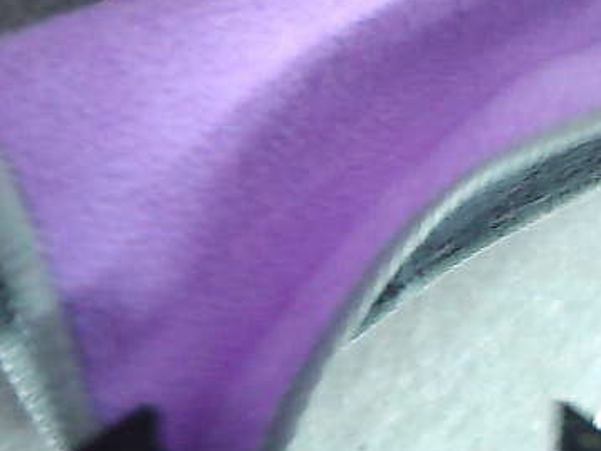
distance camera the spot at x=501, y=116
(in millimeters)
Its depth is about 194 millimeters.
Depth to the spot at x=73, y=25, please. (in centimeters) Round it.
It's roughly 12 centimeters from the lens.
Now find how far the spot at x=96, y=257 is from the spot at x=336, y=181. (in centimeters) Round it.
Straight line: 6 centimeters.
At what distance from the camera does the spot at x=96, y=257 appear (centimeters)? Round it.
Depth: 12 centimeters.
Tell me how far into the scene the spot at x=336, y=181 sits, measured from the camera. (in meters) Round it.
I'd say 0.16 meters.
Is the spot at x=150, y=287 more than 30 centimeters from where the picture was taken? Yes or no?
no
